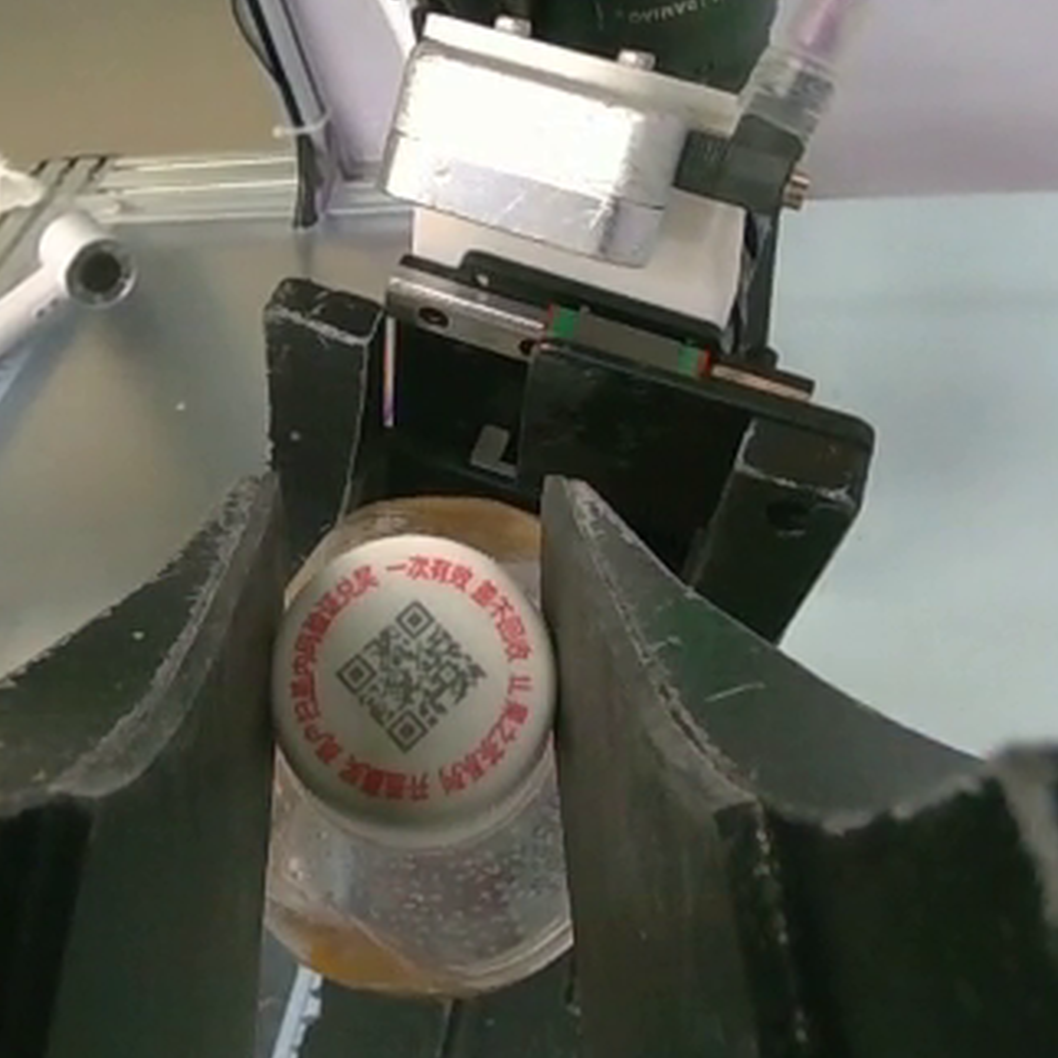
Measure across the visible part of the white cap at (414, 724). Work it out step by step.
Physical size ~ 2.7 cm
Edges: (414, 535), (414, 833)
Size in pixels = 833 - 535 = 298 px
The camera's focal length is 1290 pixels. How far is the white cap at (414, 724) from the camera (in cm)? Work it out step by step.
Distance from the camera = focal length * physical size / size in pixels = 1290 * 2.7 / 298 = 11.7 cm
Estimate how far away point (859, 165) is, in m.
0.85
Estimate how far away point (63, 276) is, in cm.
87.5
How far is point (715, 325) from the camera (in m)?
0.24
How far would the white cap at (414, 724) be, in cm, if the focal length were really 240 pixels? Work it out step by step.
Distance from the camera = focal length * physical size / size in pixels = 240 * 2.7 / 298 = 2.2 cm
